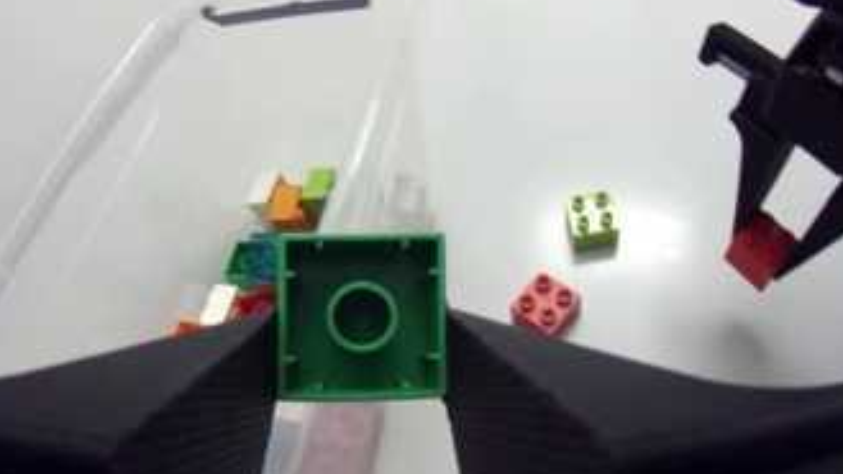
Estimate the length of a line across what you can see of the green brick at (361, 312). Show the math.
Physical size ~ 3.0 cm
Endpoints: (361, 237), (361, 398)
Size in pixels = 398 - 237 = 161 px
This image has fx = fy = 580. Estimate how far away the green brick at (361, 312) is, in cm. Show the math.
Depth = focal length * physical size / size in pixels = 580 * 3.0 / 161 = 10.8 cm
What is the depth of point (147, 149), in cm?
34.9
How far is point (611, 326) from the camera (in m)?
0.321
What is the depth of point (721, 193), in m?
0.351
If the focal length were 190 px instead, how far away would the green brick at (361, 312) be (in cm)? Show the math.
Depth = focal length * physical size / size in pixels = 190 * 3.0 / 161 = 3.5 cm
